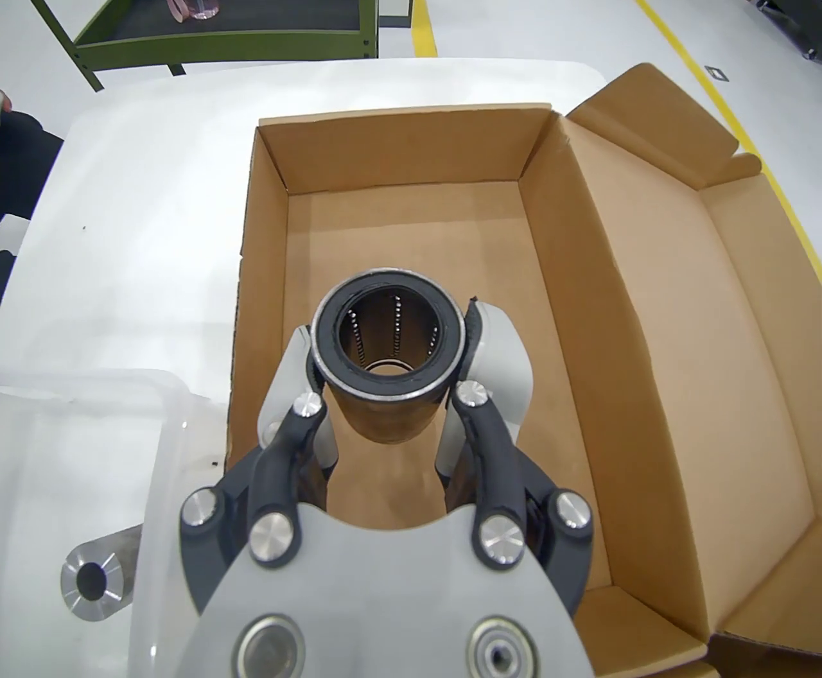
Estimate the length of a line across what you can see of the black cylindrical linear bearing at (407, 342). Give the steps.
Actual size: about 5.0 cm
Opposite edges: (330, 386), (462, 313)
Size in pixels = sqrt((462 - 330)^2 + (386 - 313)^2) = 151 px
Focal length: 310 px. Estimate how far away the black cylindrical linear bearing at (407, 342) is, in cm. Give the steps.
Depth = focal length * actual size / size in pixels = 310 * 5.0 / 151 = 10.3 cm
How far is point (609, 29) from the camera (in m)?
1.38
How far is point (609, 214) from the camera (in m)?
0.18
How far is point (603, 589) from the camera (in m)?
0.17
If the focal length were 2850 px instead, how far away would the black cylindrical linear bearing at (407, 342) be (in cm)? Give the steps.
Depth = focal length * actual size / size in pixels = 2850 * 5.0 / 151 = 94.4 cm
